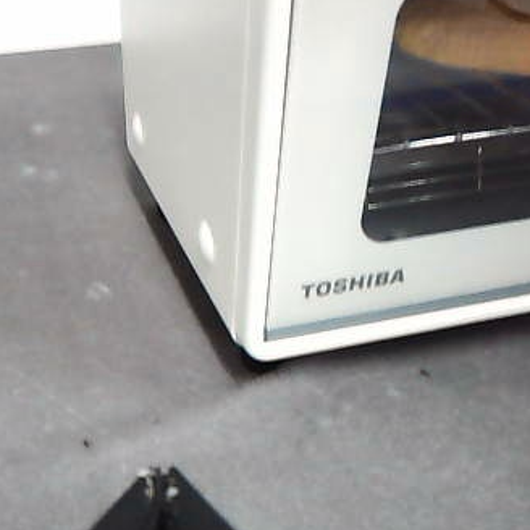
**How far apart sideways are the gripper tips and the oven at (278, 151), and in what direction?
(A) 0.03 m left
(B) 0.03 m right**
(B)

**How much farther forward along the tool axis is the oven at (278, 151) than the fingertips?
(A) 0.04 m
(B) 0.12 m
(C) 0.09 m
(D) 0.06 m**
(B)

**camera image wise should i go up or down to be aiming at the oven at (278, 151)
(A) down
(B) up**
(B)

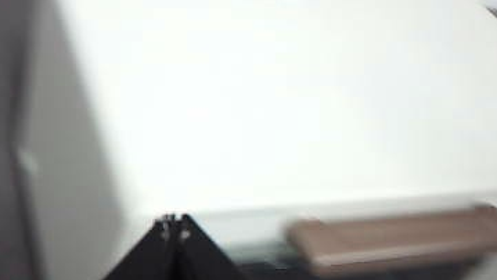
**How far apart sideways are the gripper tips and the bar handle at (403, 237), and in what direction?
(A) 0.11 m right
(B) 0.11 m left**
(A)

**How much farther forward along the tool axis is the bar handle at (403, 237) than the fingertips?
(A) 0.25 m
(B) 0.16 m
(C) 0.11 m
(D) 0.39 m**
(B)

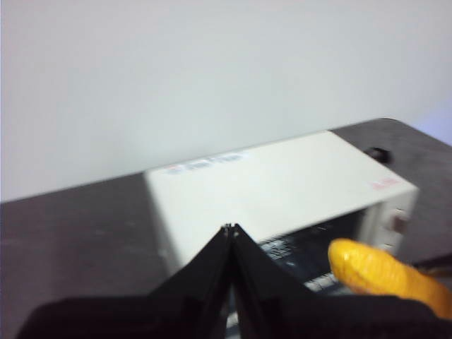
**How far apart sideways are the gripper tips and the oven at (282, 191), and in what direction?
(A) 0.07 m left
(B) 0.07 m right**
(B)

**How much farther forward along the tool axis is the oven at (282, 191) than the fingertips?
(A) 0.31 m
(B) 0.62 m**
(A)

